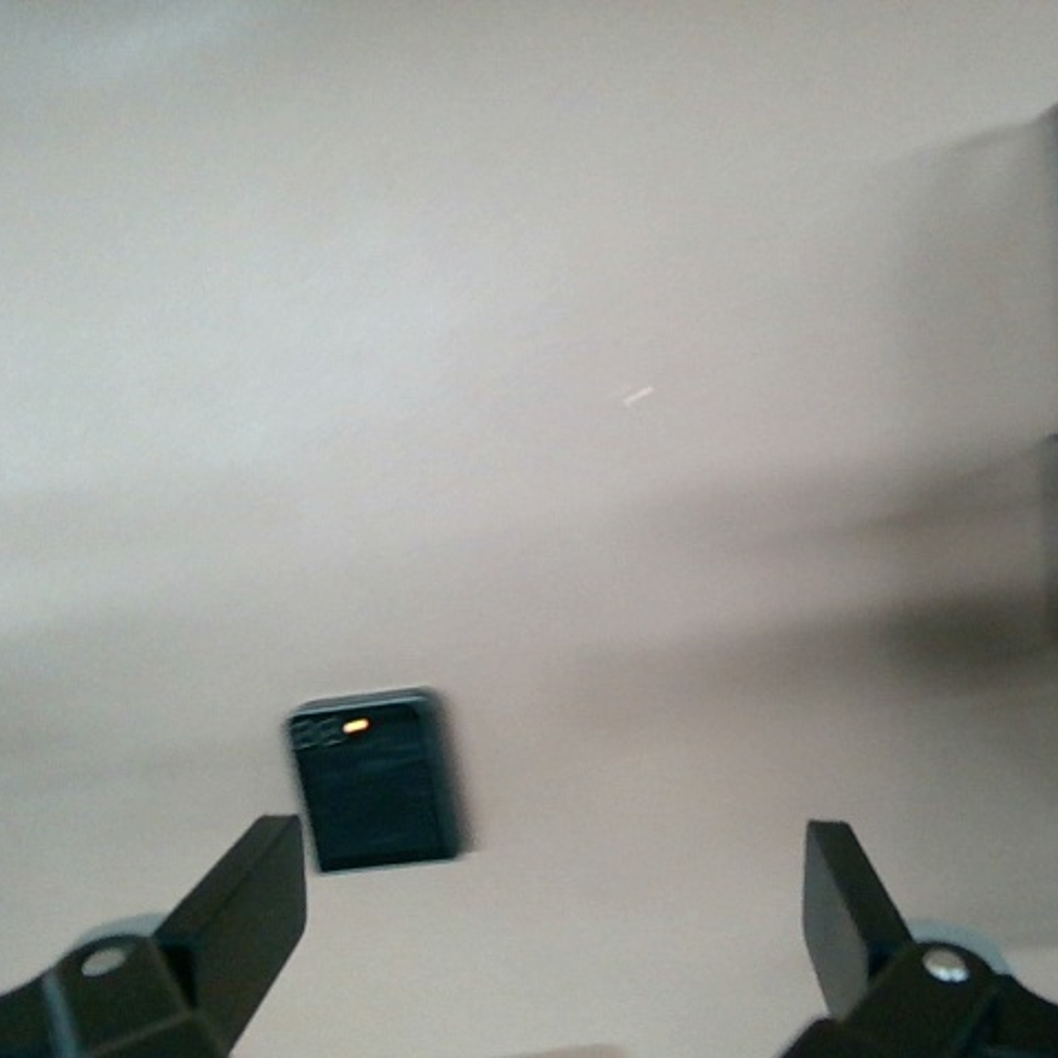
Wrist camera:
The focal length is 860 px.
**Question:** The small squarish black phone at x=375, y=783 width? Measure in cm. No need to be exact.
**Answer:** 8cm

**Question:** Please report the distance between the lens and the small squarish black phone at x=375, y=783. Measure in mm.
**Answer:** 407mm

